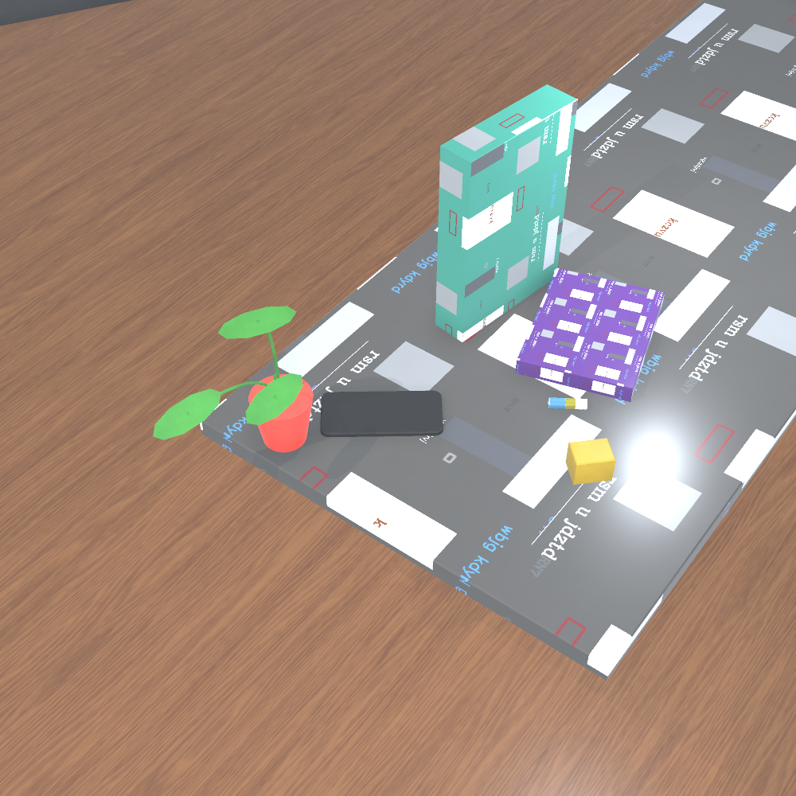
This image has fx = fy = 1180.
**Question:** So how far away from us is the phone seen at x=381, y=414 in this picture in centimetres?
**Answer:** 154 centimetres

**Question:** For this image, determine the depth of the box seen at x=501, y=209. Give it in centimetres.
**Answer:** 154 centimetres

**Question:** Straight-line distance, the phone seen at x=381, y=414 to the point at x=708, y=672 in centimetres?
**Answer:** 96 centimetres

